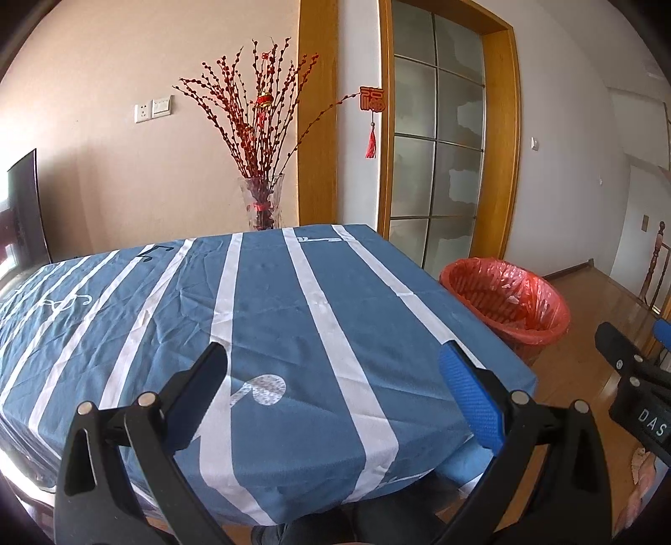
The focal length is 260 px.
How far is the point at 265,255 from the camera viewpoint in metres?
0.504

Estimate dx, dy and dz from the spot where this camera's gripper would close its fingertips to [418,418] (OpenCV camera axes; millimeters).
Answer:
(74, 91, 60)

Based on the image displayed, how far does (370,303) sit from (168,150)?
96.8 cm

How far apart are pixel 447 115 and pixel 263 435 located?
1759 mm

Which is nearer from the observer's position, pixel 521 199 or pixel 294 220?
pixel 294 220

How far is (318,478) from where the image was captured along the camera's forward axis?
6.26 inches

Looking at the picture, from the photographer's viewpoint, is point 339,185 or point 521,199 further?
point 521,199

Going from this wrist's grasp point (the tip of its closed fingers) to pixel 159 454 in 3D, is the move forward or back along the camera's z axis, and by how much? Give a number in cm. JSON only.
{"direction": "back", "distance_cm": 8.9}

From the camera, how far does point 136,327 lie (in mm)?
278

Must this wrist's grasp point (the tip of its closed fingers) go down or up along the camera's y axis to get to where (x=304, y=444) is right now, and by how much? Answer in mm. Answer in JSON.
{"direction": "down", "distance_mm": 99}

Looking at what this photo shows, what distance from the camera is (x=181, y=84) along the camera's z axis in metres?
0.661

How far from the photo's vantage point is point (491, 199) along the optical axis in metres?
1.481

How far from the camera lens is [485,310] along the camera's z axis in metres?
0.550

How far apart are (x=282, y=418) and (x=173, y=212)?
1.004m

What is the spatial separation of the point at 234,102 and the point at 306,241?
0.400 metres

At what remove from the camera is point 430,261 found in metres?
1.740

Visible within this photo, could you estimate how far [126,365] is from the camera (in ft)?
0.702

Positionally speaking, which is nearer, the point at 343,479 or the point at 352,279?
the point at 343,479

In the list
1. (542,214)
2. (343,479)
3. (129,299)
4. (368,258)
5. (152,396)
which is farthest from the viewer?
(542,214)

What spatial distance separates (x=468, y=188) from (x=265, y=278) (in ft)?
5.472

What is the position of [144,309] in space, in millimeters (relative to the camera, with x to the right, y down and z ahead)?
(-292, 54, 316)

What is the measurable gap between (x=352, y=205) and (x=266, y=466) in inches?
41.50

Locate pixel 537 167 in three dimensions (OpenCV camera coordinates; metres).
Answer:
(1.473, -0.773, 1.298)

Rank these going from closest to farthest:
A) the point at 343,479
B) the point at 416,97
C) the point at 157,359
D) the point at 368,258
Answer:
the point at 343,479 → the point at 157,359 → the point at 368,258 → the point at 416,97

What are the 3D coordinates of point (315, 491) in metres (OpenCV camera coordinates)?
(-0.016, 0.191, 0.167)

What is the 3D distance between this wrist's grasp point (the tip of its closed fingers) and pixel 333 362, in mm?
136

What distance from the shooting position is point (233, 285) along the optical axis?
39.4cm
